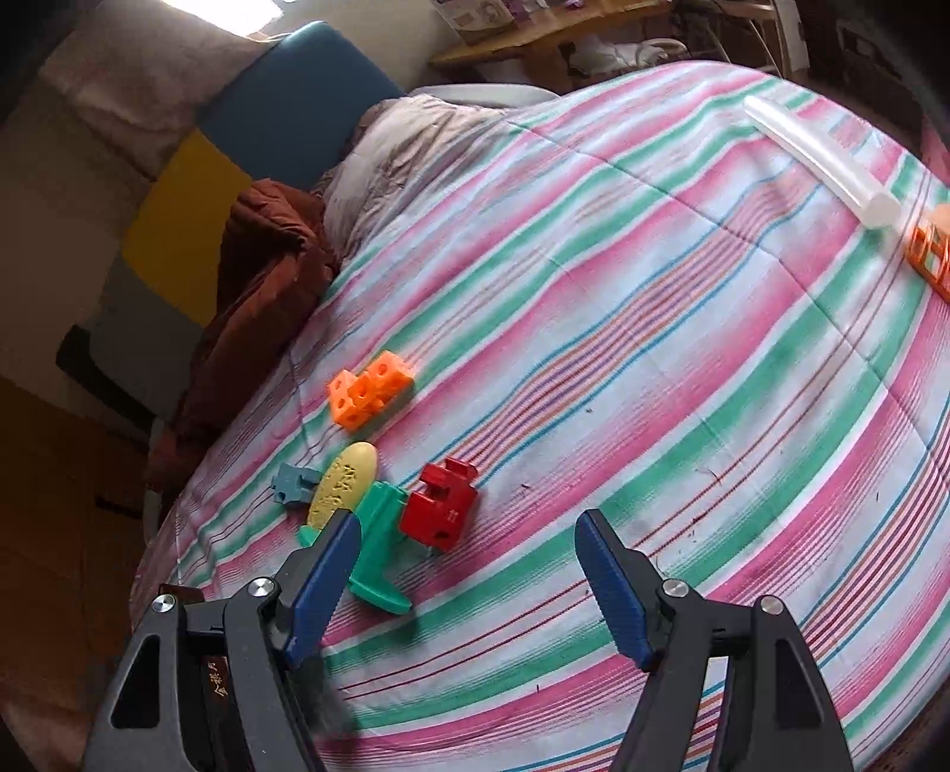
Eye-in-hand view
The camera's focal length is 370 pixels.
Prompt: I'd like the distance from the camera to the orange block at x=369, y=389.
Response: about 23.6cm

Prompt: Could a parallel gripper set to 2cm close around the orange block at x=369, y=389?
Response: no

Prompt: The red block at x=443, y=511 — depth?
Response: about 17.2cm

